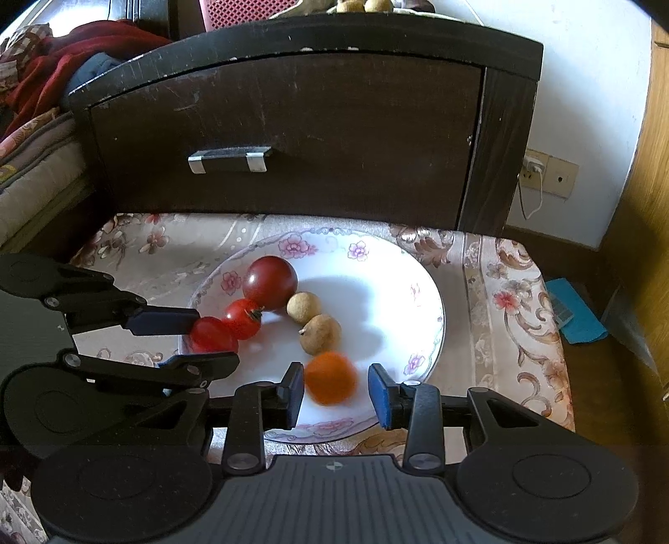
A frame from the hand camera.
Numbering the items starting from the image's right edge, which gets number 1, the orange at (330, 378) or the metal handle at (226, 159)?
The orange

Cutting the photo along a vertical line between the metal handle at (226, 159) and the orange at (330, 378), which half, left or right, would the orange at (330, 378) end up in?
Right

Would it be a mistake to say the orange at (330, 378) is farther from the camera than the metal handle at (226, 159)?
Yes

Pulled directly away from the camera, would the metal handle at (226, 159) lead the way ahead of the orange at (330, 378)?
Yes

